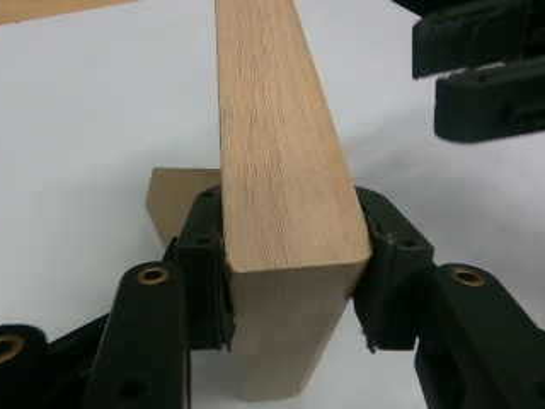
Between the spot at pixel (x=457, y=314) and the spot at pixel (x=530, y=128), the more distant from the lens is the spot at pixel (x=530, y=128).
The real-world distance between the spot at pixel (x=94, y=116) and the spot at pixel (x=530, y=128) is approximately 24.5 cm.
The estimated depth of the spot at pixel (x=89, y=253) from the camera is 18.8 cm.
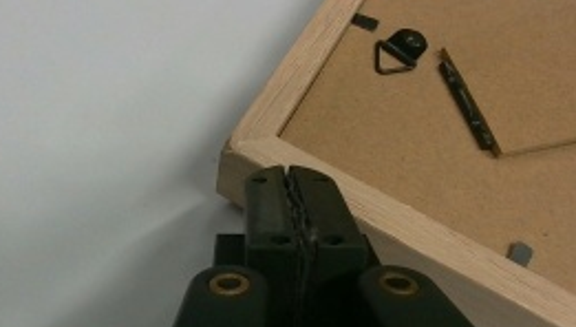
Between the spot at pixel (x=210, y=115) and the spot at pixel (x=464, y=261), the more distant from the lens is the spot at pixel (x=210, y=115).
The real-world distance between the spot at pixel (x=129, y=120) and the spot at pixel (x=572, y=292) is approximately 11.9 cm.
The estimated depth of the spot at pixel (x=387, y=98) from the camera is 11.6 cm.
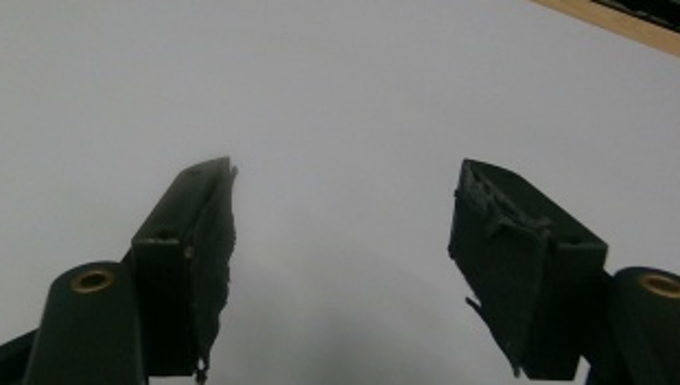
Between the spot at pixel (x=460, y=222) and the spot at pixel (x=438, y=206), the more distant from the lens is the spot at pixel (x=438, y=206).
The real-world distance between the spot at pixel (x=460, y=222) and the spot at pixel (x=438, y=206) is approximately 12.1 cm.
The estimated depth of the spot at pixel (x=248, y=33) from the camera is 27.4 cm.
